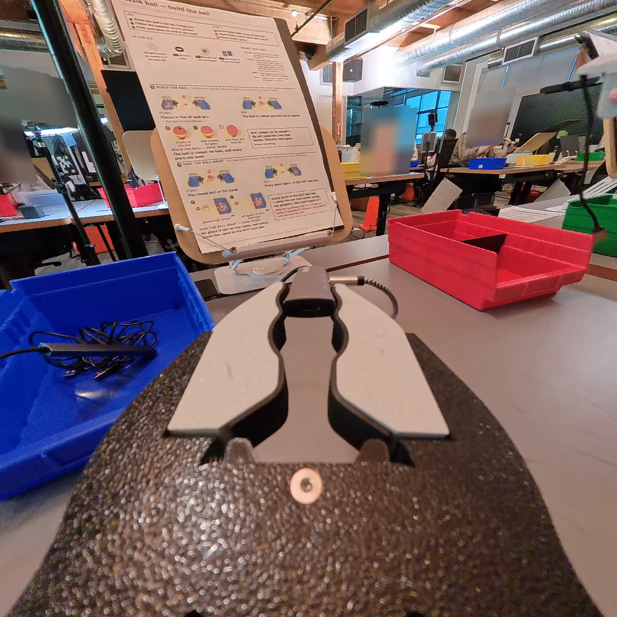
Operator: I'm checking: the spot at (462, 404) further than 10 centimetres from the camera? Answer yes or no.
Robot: no
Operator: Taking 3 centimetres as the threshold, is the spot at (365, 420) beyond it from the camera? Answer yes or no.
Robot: yes
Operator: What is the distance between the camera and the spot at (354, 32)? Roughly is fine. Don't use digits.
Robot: four hundred thirty-two centimetres
